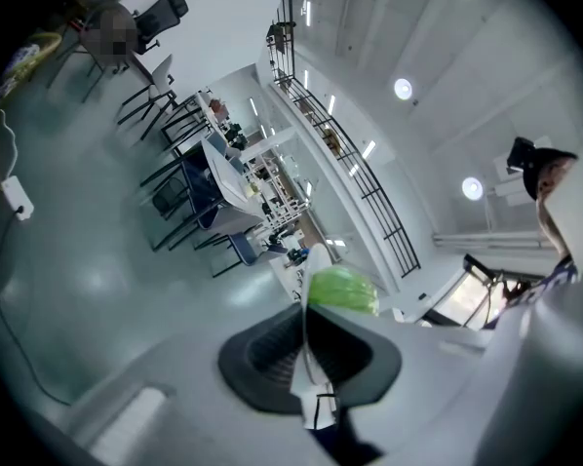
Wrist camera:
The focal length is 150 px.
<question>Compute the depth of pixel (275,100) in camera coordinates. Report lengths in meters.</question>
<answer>3.867</answer>
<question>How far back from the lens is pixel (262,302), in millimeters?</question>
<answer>2326</answer>
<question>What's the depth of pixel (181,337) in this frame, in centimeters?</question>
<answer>76.3</answer>
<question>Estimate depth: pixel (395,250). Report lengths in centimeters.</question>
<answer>362.2</answer>
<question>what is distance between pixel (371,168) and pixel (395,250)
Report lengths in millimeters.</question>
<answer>2525</answer>
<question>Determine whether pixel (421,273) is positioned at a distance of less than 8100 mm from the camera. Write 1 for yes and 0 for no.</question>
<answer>1</answer>
